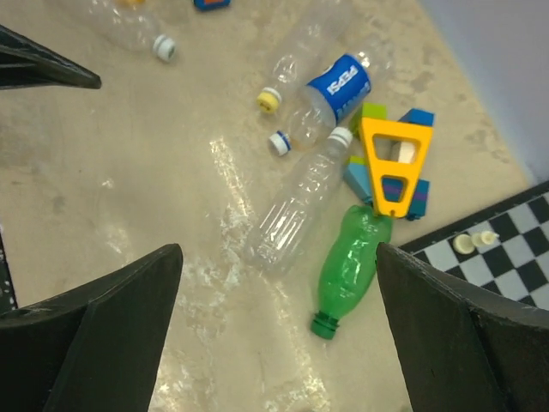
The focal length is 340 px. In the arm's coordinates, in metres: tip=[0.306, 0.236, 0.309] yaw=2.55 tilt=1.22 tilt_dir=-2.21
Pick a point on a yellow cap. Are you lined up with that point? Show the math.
Yellow cap: at (268, 100)
Going straight down, the gripper lands at: (251, 302)
Gap right in the picture ≈ 0.011 m
Gap up in the picture ≈ 0.251 m
Picture right, in the arm's axes = (cos(yaw), sin(yaw)) = (cos(2.55), sin(2.55)) = (-0.830, 0.558)
Picture up, in the arm's axes = (-sin(yaw), cos(yaw)) = (-0.558, -0.830)
Move = gap right * picture right + gap up * picture up = 0.011 * (-0.830, 0.558) + 0.251 * (-0.558, -0.830) = (-0.149, -0.202) m
Goal = tip + move = (0.306, 0.236) + (-0.149, -0.202) = (0.157, 0.034) m
Length of the move = sqrt((-0.149)^2 + (-0.202)^2) = 0.251 m
Lined up (within 0.02 m)? 0.251 >= 0.02, so no
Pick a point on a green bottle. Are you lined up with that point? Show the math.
Green bottle: at (347, 274)
Going straight down, the gripper lands at: (251, 302)
Gap right in the picture ≈ 0.107 m
Gap up in the picture ≈ 0.029 m
Picture right, in the arm's axes = (cos(yaw), sin(yaw)) = (cos(2.55), sin(2.55)) = (-0.830, 0.558)
Picture up, in the arm's axes = (-sin(yaw), cos(yaw)) = (-0.558, -0.830)
Move = gap right * picture right + gap up * picture up = 0.107 * (-0.830, 0.558) + 0.029 * (-0.558, -0.830) = (-0.105, 0.036) m
Goal = tip + move = (0.306, 0.236) + (-0.105, 0.036) = (0.201, 0.272) m
Length of the move = sqrt((-0.105)^2 + 0.036^2) = 0.111 m
Lined up (within 0.02 m)? 0.111 >= 0.02, so no
